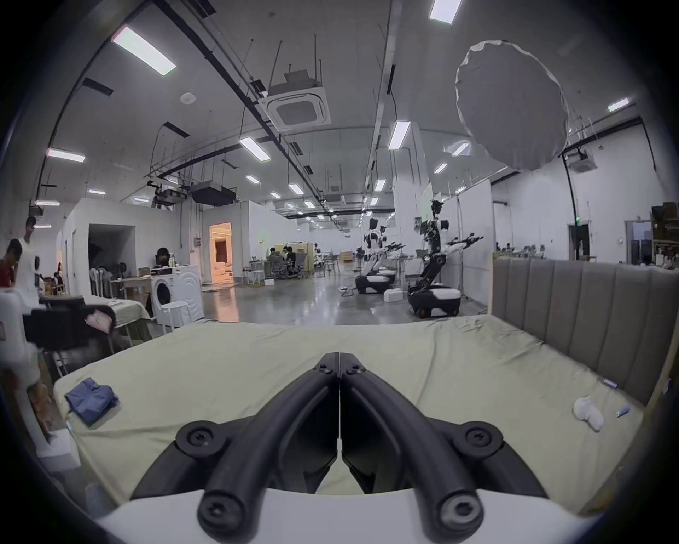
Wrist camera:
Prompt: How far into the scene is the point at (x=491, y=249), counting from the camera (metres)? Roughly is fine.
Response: The depth is 2.19 metres.

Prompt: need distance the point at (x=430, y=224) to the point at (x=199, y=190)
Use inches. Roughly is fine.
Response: Straight line: 266 inches.

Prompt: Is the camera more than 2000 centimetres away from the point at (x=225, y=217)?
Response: nope

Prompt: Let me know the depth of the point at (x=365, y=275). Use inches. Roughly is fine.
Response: I'd say 167 inches.

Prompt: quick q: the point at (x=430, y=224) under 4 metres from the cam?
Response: yep

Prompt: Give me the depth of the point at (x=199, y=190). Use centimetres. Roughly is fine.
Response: Somewhere near 522 centimetres.

